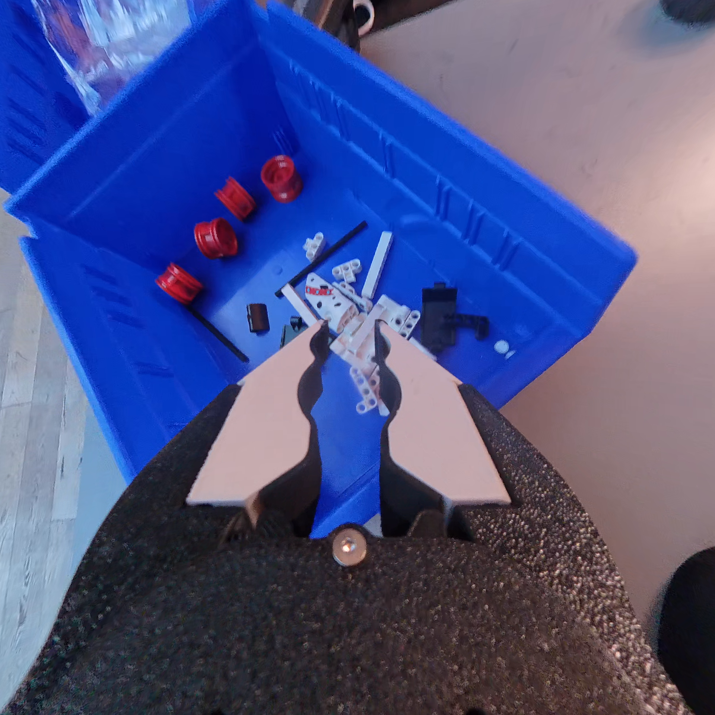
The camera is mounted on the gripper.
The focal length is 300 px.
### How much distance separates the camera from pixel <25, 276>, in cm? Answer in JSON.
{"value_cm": 140.5}

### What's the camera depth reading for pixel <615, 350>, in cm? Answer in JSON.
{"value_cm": 19.1}

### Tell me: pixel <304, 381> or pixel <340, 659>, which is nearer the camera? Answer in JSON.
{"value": "pixel <340, 659>"}

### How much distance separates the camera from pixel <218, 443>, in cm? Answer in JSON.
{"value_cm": 7.6}

